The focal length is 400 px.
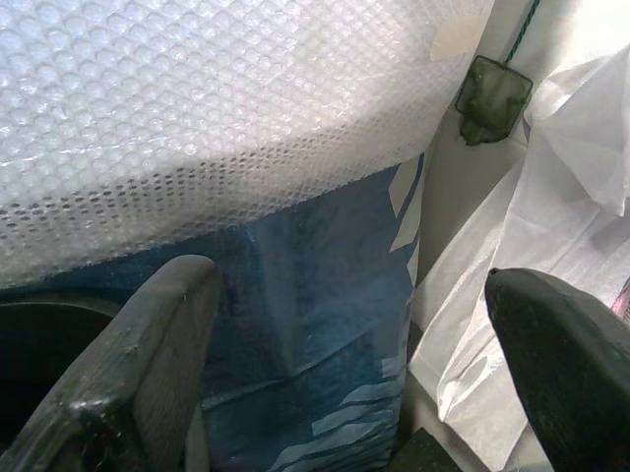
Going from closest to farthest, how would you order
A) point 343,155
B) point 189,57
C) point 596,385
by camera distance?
point 596,385 → point 189,57 → point 343,155

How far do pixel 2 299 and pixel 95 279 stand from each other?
51 millimetres

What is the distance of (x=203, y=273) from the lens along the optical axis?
0.287 feet

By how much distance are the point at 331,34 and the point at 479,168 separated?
361mm

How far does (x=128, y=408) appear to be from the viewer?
0.184ft

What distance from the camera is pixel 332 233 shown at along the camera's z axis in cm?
39.1

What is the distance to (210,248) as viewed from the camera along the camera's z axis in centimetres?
30.7

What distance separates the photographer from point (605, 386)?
0.062 meters

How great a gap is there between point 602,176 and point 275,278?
0.295 metres

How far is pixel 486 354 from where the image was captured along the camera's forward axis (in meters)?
0.497

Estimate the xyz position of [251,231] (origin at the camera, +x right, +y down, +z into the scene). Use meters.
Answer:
(-0.053, -0.003, 0.319)

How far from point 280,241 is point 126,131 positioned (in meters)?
0.162

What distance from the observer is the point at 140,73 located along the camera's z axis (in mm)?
195

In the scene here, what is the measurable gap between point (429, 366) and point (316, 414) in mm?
201

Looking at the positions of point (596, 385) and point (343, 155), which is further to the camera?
point (343, 155)

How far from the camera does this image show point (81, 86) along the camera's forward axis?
185 mm

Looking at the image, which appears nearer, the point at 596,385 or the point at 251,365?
the point at 596,385

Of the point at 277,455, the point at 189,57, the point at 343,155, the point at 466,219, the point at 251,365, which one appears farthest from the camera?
the point at 466,219

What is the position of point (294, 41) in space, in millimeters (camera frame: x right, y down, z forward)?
(-14, -113, 232)

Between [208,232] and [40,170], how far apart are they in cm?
11.5

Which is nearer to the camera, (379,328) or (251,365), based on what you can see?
(251,365)

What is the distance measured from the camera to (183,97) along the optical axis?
8.44 inches

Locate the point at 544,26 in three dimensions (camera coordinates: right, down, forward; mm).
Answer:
(239, -222, 421)
